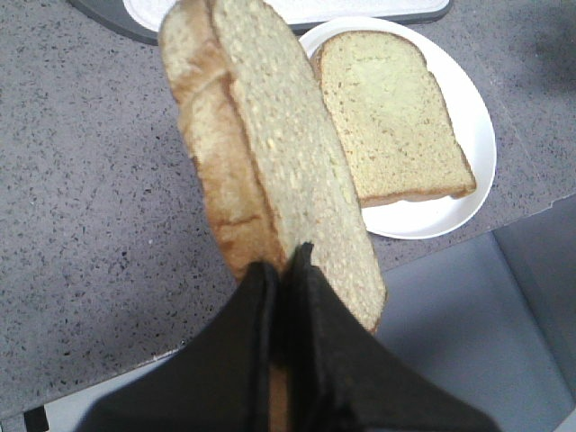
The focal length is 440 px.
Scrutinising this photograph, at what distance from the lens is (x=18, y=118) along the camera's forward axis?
0.884ft

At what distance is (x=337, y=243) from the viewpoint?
170 millimetres

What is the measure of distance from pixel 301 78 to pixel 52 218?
172mm

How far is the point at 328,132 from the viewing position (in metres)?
0.199

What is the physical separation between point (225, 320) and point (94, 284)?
0.625 ft

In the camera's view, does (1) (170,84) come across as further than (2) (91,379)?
No

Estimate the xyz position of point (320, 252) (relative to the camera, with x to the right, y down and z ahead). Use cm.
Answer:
(1.1, 1.9, 15.0)

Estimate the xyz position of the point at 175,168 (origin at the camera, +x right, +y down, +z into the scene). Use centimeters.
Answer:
(-7.4, -1.8, 28.9)

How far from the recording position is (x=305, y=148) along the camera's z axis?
0.533ft

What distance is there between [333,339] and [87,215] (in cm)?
22.2

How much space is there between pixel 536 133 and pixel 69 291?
0.396 meters

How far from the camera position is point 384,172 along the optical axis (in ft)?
1.013

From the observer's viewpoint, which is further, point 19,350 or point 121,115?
point 121,115

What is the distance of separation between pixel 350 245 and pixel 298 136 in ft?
0.182

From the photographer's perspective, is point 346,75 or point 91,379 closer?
point 91,379

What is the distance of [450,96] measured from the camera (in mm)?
372

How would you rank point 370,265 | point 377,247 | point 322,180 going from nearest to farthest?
point 322,180, point 370,265, point 377,247

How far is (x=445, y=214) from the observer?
13.11 inches

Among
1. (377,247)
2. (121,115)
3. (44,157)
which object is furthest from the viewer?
(377,247)

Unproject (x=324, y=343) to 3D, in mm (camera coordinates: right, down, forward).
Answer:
(6, 26, 79)

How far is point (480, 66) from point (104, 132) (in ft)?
1.087

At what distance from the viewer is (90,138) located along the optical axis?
0.915 feet

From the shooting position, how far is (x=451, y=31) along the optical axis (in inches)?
16.38
